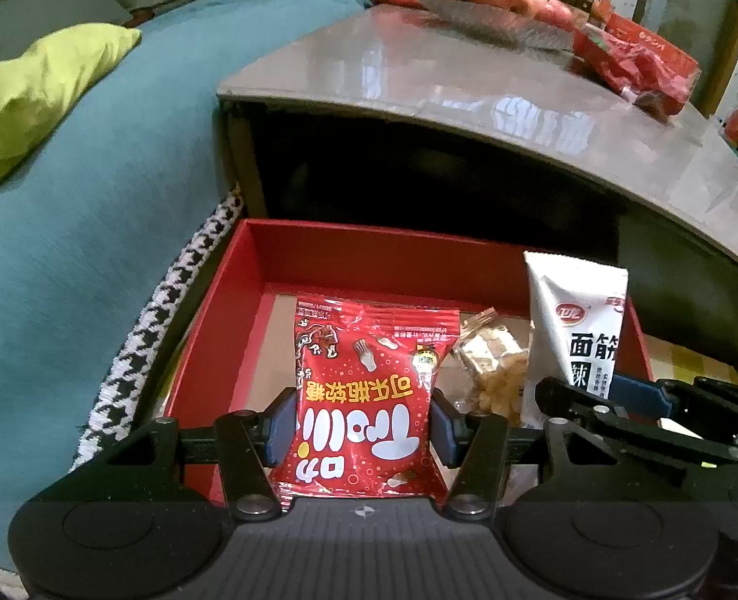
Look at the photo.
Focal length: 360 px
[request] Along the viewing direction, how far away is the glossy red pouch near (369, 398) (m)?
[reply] 0.139 m
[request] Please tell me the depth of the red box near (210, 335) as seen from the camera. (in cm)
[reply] 20.2 cm
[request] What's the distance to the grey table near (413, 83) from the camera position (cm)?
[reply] 21.1 cm
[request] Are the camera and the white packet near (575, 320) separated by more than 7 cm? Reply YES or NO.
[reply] YES
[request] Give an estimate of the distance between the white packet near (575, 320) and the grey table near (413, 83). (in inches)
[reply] 7.0 in
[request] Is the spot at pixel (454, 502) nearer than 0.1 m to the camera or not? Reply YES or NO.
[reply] YES
